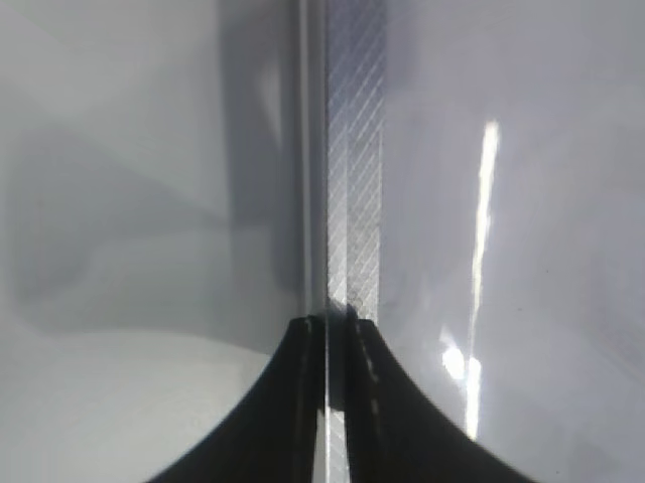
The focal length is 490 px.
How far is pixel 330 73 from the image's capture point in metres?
0.107

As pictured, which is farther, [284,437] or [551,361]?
[551,361]

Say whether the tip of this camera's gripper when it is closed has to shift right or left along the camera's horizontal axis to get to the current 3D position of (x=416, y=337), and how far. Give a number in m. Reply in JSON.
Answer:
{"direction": "right", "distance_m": 0.023}

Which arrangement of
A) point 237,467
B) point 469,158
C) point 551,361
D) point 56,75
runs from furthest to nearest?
1. point 551,361
2. point 469,158
3. point 56,75
4. point 237,467

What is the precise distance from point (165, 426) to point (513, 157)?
0.355 ft

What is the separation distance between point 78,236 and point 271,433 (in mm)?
50

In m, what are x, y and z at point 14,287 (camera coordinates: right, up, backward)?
(-0.054, -0.011, -0.088)

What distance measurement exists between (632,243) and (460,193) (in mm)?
77

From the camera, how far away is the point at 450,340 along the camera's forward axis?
140 mm

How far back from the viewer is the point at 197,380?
108 millimetres

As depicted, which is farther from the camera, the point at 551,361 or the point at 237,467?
the point at 551,361

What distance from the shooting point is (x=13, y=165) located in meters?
0.084

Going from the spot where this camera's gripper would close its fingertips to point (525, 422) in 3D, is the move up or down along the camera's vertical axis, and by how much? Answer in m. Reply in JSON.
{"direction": "down", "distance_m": 0.029}

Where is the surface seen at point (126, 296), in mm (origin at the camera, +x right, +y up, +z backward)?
(-38, -14, -97)

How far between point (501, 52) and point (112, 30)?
0.294ft

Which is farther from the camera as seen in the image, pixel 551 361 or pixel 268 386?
pixel 551 361

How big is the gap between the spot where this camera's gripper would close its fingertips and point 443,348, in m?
0.037

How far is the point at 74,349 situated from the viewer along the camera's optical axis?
95 millimetres

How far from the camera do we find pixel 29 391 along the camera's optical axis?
0.093 meters

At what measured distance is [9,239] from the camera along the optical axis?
3.38 inches

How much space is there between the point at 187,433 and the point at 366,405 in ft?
0.165

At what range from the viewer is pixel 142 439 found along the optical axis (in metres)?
0.106

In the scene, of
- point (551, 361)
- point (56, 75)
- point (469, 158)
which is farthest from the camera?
point (551, 361)

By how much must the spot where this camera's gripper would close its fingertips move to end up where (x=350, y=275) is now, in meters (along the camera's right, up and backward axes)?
(0.004, 0.023, 0.001)

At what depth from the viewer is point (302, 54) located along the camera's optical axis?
106 millimetres

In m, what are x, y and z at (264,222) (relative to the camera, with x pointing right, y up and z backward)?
(-0.013, 0.000, -0.107)

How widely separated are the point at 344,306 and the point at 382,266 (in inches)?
0.57
